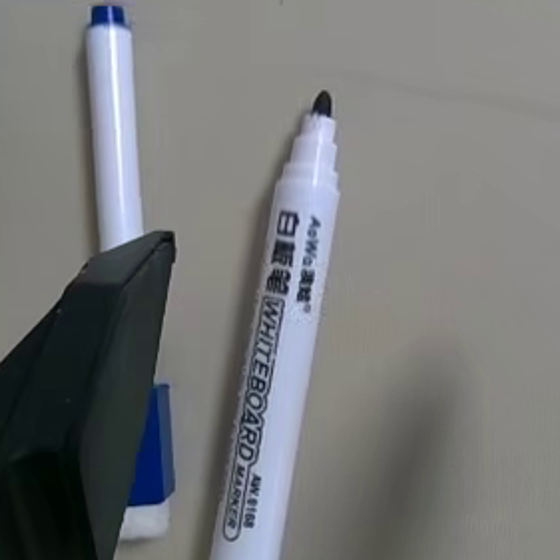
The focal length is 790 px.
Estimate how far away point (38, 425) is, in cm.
8.0
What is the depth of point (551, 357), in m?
0.167
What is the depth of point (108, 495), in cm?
9.1
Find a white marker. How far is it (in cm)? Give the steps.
Location: (244, 543)
Edges: (246, 360), (309, 371)
Span in the image = √((309 − 246)² + (371 − 360)²) = 64 px
True span ≈ 1.3 cm
Depth = focal length × true span / span in the image = 790 × 1.3 / 64 = 16.0 cm
